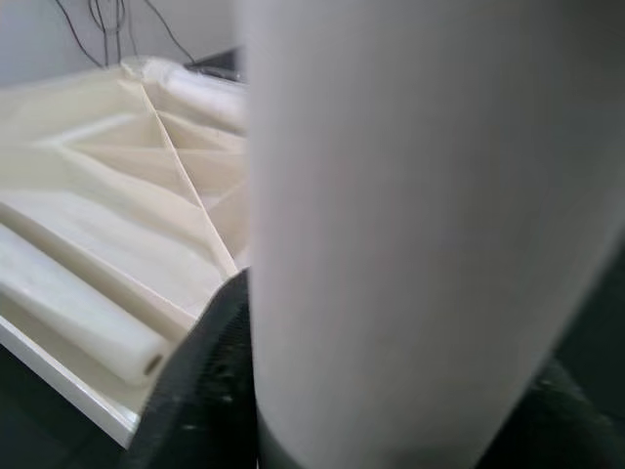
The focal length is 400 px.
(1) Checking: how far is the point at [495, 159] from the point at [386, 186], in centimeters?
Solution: 1.7 centimeters.
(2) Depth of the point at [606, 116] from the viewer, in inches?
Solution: 2.2 inches.
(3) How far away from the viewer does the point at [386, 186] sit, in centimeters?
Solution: 6.4 centimeters.
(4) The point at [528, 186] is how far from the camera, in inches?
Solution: 2.4 inches.
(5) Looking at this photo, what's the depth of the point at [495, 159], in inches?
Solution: 2.4 inches.
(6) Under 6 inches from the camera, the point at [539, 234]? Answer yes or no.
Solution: Yes.
